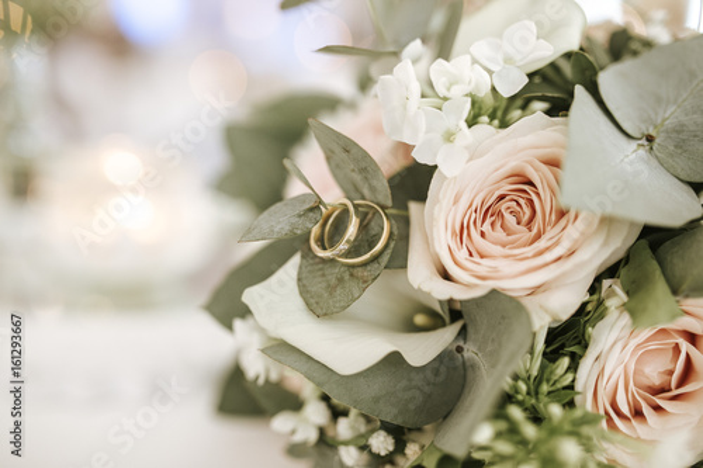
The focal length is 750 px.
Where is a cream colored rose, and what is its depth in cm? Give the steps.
Location: (512, 226)
Edge pixels: (411, 224), (639, 229)
Apparent size = √((639 − 411)² + (229 − 224)²) = 228 px
Actual size ≈ 7.0 cm
Distance = focal length × actual size / apparent size = 750 × 7.0 / 228 = 23.0 cm
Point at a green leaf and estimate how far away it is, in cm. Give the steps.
Location: (387, 385)
Edge pixels: (263, 350), (459, 395)
Apparent size = √((459 − 263)² + (395 − 350)²) = 201 px
Actual size ≈ 6.5 cm
Distance = focal length × actual size / apparent size = 750 × 6.5 / 201 = 24.3 cm
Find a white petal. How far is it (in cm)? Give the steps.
Location: (343, 328)
Edge pixels: (245, 302), (444, 347)
Apparent size = √((444 − 245)² + (347 − 302)²) = 204 px
Actual size ≈ 6.6 cm
Distance = focal length × actual size / apparent size = 750 × 6.6 / 204 = 24.3 cm
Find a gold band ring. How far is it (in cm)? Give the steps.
Location: (345, 238)
Edge pixels: (319, 256), (353, 204)
Apparent size = √((353 − 319)² + (256 − 204)²) = 62 px
Actual size ≈ 2.0 cm
Distance = focal length × actual size / apparent size = 750 × 2.0 / 62 = 24.2 cm
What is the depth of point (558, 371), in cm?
22.9
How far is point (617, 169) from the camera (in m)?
0.21
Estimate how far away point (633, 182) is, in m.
0.21
